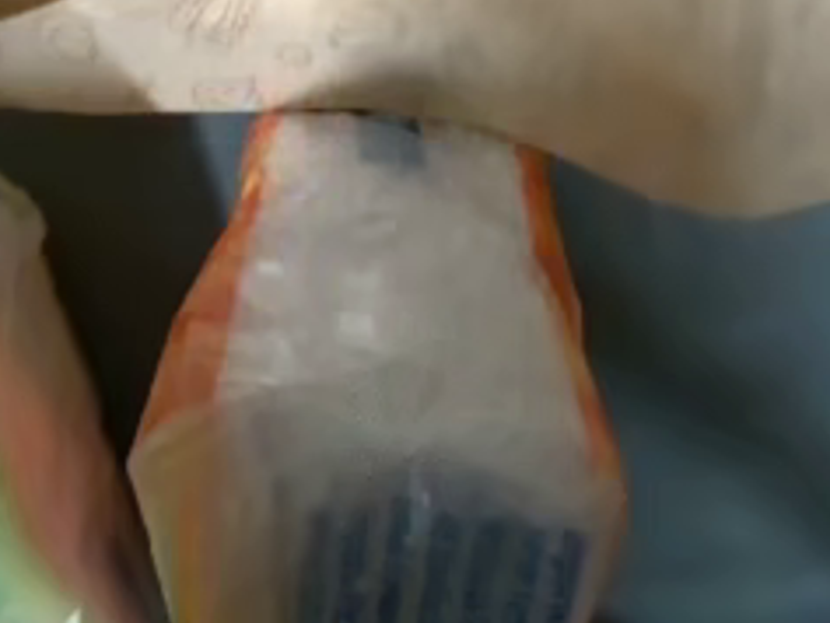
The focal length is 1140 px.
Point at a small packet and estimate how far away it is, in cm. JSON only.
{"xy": [376, 463], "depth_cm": 6.2}
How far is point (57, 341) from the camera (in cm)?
9.8
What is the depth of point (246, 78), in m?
0.09
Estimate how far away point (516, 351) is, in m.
0.07
